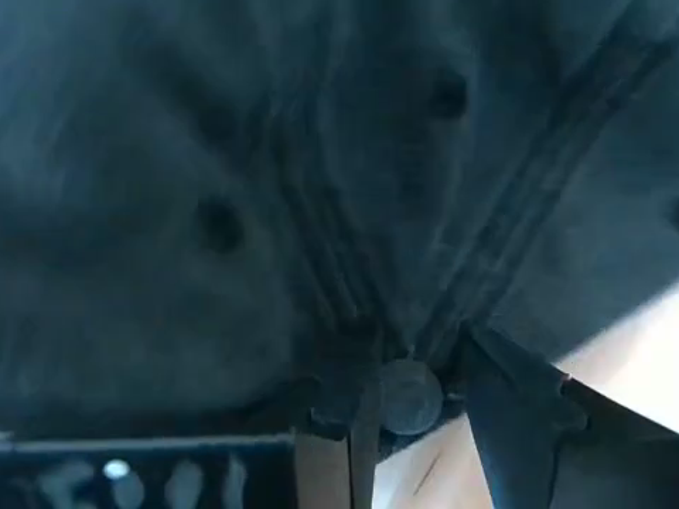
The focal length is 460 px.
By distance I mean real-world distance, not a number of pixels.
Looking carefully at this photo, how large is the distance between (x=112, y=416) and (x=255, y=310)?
1.62 inches

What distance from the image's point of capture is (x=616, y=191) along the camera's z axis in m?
0.119

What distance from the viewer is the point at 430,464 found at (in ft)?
0.396

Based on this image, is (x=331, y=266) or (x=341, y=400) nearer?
(x=341, y=400)

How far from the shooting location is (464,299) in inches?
4.51

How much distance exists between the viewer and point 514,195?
4.62 inches

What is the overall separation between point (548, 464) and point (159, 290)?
0.298ft

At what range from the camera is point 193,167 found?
11.5cm

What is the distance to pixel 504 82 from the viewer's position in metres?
0.118

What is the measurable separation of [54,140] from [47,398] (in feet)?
0.196

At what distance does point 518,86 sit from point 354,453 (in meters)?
0.101

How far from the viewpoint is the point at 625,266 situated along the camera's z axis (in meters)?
0.120

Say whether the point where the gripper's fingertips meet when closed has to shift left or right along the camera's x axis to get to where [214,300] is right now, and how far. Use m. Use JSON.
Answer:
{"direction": "left", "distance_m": 0.050}

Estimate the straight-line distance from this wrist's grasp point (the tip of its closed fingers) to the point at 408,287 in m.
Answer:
0.014

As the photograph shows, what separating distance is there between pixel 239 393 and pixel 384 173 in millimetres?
64

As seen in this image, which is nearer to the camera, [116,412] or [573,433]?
[573,433]

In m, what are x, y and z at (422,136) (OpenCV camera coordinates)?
(0.022, -0.030, 0.117)

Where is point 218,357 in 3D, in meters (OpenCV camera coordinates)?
(-0.028, 0.024, 0.112)

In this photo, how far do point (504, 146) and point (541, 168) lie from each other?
12 millimetres

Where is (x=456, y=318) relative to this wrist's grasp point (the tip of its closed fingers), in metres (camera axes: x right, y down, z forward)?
(0.009, -0.004, 0.006)

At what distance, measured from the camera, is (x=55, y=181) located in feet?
0.368

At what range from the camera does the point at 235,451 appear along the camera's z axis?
0.120 ft

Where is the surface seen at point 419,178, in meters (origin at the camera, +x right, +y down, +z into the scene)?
(0.021, -0.019, 0.116)

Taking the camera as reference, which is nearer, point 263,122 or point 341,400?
point 341,400
